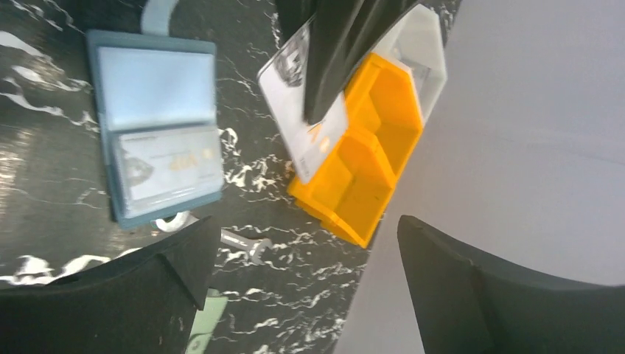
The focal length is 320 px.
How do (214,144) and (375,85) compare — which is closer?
(214,144)

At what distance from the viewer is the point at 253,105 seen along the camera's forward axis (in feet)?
1.186

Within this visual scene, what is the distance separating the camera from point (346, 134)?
1.426ft

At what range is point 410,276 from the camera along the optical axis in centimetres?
13.0

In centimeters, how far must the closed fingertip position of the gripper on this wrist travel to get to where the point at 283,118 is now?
5.1

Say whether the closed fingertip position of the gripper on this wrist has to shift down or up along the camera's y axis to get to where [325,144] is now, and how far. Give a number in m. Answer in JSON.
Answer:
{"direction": "up", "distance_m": 0.041}

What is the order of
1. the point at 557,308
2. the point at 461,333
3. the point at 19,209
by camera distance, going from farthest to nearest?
the point at 19,209 → the point at 461,333 → the point at 557,308

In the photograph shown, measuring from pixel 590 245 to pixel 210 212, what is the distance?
634mm

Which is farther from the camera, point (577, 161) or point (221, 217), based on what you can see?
point (577, 161)

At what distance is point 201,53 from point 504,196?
617mm

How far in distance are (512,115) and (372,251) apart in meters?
0.420

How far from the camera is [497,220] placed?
0.634m

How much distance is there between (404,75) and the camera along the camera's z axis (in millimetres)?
466

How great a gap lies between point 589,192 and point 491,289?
2.211 ft

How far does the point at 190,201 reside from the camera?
31.1 cm

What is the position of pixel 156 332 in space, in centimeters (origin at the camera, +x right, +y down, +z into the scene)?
(-4.3, 4.2, 8.8)

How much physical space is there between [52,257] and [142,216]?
0.226 ft

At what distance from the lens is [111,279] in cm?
7.4

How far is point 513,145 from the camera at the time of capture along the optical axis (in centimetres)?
64.9

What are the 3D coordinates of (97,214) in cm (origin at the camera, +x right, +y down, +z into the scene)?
(-17.9, 2.8, 26.4)

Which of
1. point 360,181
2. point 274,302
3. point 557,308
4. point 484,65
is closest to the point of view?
point 557,308

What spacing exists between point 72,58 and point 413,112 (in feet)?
1.491

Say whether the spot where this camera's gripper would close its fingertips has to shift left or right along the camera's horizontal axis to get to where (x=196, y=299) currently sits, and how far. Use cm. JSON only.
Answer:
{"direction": "left", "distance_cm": 4.1}

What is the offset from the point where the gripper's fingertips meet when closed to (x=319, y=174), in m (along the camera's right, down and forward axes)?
(0.012, -0.028, 0.342)

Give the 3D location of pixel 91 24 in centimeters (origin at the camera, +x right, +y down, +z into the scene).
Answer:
(-15.9, -11.1, 22.6)

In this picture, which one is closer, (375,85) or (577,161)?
(375,85)

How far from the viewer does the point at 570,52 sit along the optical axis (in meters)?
0.631
